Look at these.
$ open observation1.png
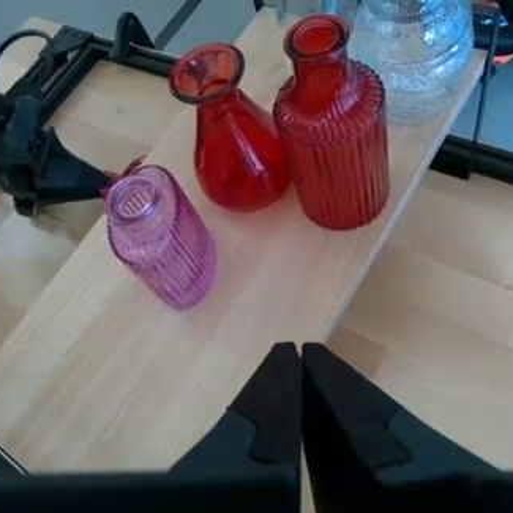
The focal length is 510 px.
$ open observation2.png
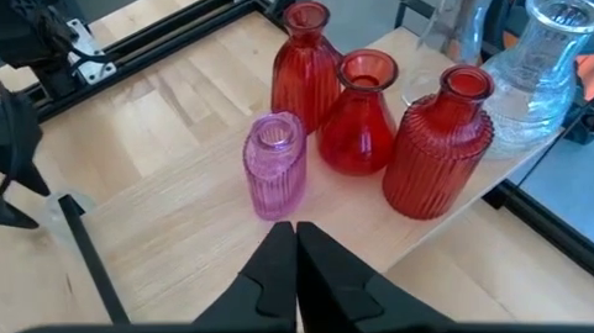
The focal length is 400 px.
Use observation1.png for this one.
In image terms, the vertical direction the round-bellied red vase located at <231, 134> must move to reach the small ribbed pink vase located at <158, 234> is down.
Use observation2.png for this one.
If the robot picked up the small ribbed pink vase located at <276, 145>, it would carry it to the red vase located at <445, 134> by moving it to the right in the frame.
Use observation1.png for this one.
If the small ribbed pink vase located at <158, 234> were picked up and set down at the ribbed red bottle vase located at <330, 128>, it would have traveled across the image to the right.
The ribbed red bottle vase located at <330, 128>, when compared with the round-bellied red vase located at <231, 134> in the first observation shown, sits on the right.
